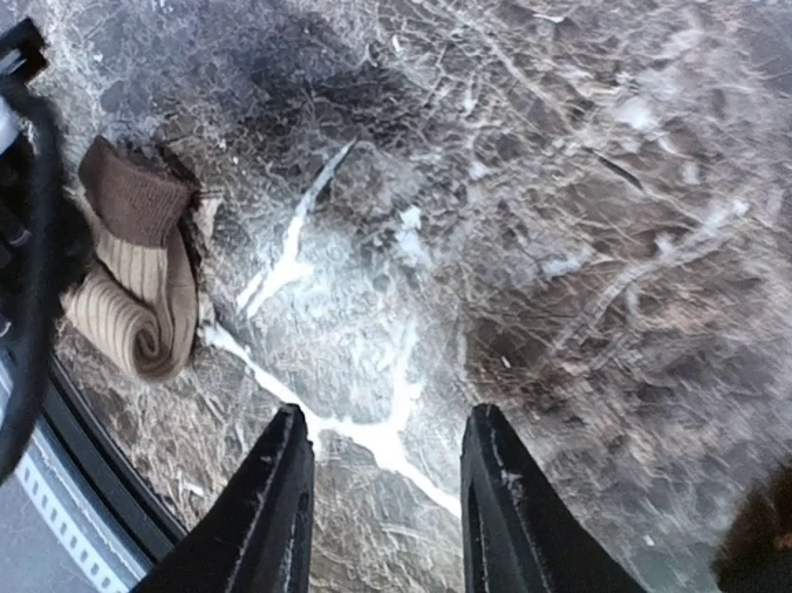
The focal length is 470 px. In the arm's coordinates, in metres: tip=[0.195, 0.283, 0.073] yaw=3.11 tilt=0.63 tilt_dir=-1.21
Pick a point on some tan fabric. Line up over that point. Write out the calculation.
Tan fabric: pixel (133, 305)
Where the gripper would land: (448, 356)
Offset right in the picture ≈ -0.109 m
Offset up in the picture ≈ 0.013 m
Picture right, in the arm's axes = (cos(yaw), sin(yaw)) = (cos(3.11), sin(3.11)) = (-1.000, 0.032)
Picture up, in the arm's axes = (-sin(yaw), cos(yaw)) = (-0.032, -1.000)
Move = offset right * picture right + offset up * picture up = -0.109 * (-1.000, 0.032) + 0.013 * (-0.032, -1.000) = (0.109, -0.016) m
Target = tip + move = (0.195, 0.283) + (0.109, -0.016) = (0.304, 0.267) m
Distance to move = sqrt(0.109^2 + (-0.016)^2) = 0.110 m
Lined up before moving (within 0.02 m)? 0.110 >= 0.02, so no
